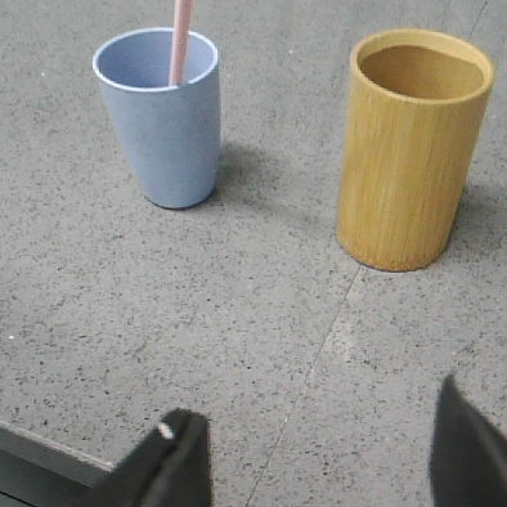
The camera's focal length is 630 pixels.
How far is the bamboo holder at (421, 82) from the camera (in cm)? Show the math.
Physical span: about 15.0 cm
Opposite edges: (367, 264), (432, 31)
Span in pixels = sqrt((432 - 367)^2 + (264 - 31)^2) = 242 px
Depth = focal length * physical span / span in pixels = 630 * 15.0 / 242 = 39.0 cm
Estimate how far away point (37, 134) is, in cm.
52.8
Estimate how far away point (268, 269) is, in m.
0.430
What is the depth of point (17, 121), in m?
0.540
